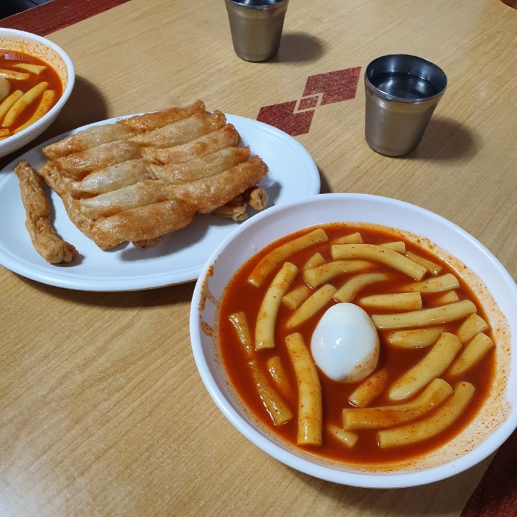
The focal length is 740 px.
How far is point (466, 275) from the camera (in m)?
0.481
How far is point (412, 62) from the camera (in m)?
0.615
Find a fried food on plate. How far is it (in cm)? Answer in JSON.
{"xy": [154, 175], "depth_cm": 55.4}
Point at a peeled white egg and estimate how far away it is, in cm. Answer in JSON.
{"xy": [346, 343], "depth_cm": 43.8}
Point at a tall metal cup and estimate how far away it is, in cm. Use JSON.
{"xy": [400, 101], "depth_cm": 57.6}
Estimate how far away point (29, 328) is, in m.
0.501
